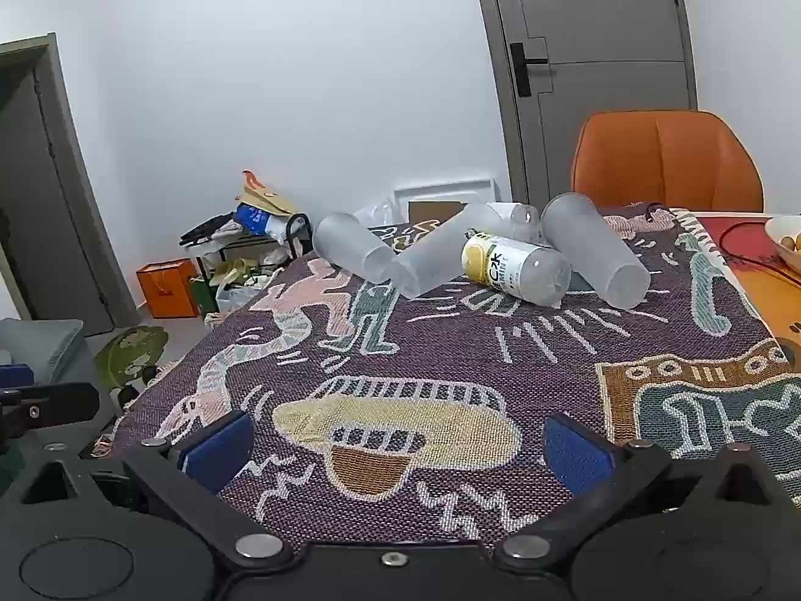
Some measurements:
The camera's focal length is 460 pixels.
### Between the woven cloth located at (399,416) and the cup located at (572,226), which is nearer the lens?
The woven cloth.

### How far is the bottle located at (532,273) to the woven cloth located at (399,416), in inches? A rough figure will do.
~8 inches.

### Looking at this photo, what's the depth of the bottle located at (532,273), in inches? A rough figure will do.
~18 inches.

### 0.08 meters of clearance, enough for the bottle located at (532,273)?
Yes.

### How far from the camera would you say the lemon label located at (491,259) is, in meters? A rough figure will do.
~0.51 meters.

